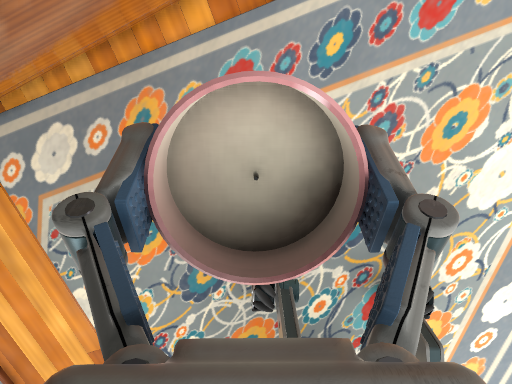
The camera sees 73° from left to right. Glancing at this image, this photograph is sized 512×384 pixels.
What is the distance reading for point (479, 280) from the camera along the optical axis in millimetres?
950

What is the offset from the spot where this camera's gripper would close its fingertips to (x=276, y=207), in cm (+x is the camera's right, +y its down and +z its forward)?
(0.8, 1.8, 0.3)

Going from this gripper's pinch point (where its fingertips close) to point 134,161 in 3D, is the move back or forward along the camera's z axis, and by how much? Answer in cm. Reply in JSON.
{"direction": "back", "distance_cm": 2.2}

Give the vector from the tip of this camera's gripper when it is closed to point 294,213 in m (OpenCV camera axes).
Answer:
(0.016, 0.020, 0.004)

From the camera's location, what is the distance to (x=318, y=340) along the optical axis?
62mm

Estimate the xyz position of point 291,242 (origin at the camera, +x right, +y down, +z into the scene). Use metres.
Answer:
(0.015, 0.021, 0.144)

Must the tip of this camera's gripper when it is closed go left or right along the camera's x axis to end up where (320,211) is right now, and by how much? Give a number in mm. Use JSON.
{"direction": "right", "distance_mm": 26}

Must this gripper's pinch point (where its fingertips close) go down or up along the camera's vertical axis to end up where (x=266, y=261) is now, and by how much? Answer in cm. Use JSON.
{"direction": "down", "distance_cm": 3.9}

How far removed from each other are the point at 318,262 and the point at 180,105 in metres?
0.071

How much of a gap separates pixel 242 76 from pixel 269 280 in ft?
0.232

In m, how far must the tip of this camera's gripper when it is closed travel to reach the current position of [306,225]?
0.033

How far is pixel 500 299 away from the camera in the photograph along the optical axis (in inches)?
38.24

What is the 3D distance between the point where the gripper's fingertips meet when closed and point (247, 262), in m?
0.039

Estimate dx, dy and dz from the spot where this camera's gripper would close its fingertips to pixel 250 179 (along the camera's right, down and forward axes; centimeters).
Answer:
(-0.2, 0.7, -0.1)

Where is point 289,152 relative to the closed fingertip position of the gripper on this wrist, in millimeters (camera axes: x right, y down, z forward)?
(13, -3, -4)

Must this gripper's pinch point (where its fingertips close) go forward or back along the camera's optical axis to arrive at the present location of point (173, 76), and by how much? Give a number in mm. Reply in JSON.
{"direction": "forward", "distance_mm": 630}

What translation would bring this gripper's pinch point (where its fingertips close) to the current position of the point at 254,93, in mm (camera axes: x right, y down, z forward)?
(0, -23, -12)

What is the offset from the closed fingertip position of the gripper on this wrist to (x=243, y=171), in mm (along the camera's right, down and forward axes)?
(-5, 4, -2)

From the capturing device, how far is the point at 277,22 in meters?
0.734

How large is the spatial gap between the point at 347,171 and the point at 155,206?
7.0cm
